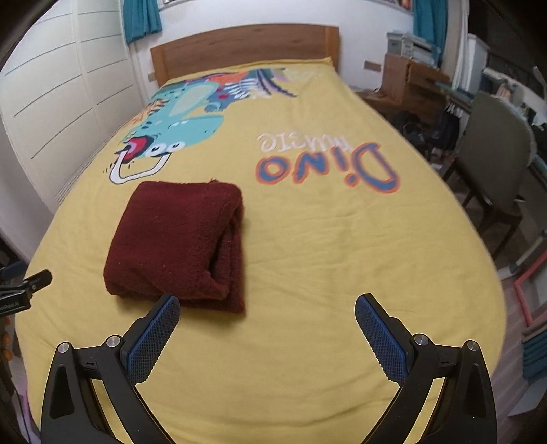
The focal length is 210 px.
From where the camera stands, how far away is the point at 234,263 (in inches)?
11.95

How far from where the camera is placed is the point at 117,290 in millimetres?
269

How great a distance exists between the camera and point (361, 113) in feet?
2.50

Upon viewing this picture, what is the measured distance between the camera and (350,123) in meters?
0.67

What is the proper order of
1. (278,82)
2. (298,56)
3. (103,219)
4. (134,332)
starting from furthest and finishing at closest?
(298,56)
(278,82)
(103,219)
(134,332)

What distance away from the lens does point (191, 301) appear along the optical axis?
29.1cm

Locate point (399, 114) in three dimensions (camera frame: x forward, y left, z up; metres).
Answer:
(1.212, -1.016, 0.930)

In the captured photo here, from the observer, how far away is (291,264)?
0.33m

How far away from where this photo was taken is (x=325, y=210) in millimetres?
385

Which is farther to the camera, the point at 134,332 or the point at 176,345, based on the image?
the point at 176,345

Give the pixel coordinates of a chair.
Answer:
(495,164)

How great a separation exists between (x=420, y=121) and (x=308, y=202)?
163.4cm

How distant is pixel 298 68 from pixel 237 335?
1.58 metres

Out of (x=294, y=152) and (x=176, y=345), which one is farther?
(x=294, y=152)

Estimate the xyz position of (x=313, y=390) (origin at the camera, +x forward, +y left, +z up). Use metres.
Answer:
(0.212, -0.058, -0.203)

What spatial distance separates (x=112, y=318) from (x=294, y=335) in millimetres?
318

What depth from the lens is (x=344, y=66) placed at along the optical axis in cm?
129.8

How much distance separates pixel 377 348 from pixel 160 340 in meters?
0.10
